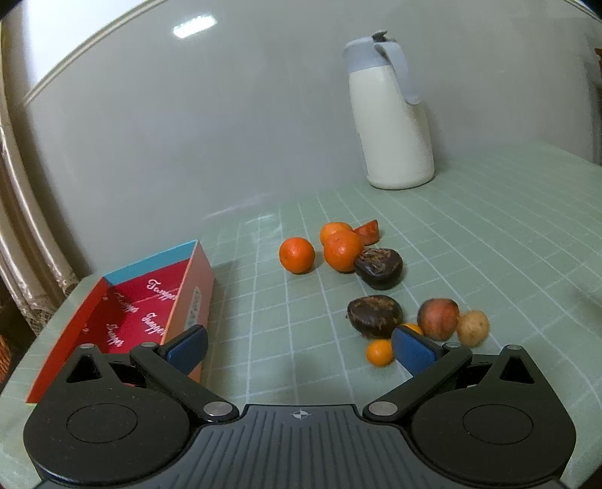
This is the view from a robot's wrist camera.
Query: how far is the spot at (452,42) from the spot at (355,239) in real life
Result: Approx. 55.1 cm
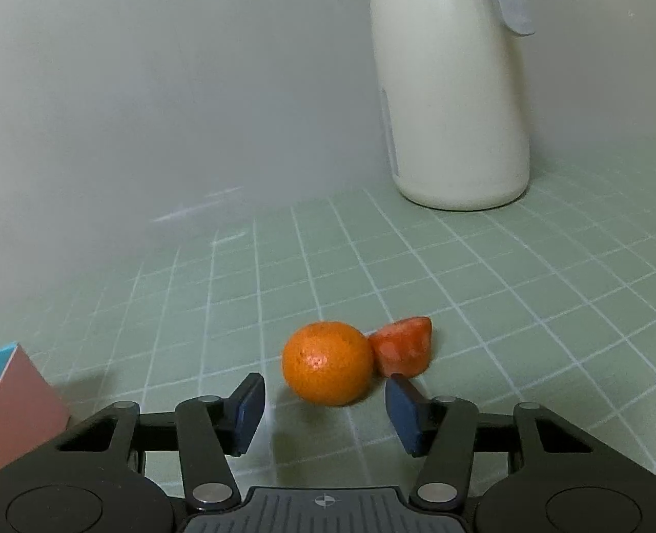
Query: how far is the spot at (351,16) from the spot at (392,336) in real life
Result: Approx. 32.1 cm
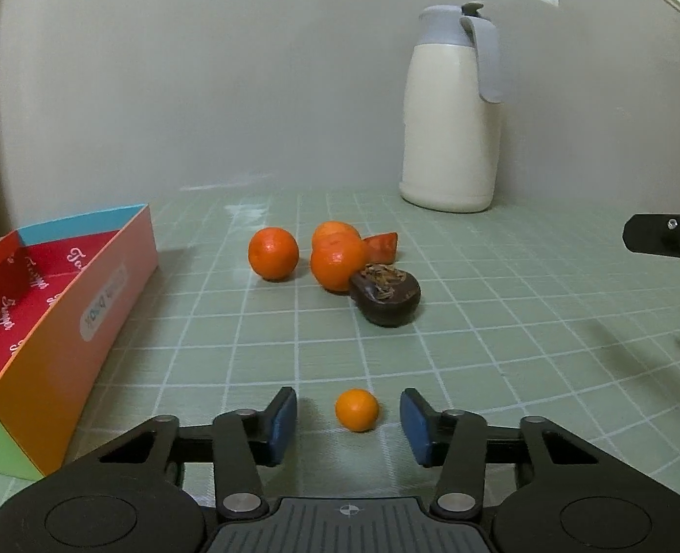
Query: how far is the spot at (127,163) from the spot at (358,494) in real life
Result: Approx. 57.1 cm
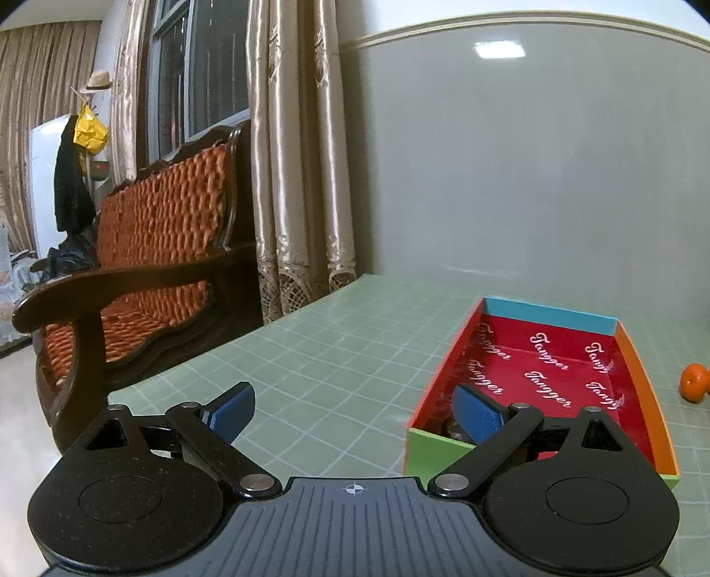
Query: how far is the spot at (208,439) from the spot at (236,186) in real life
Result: Approx. 76.4 cm
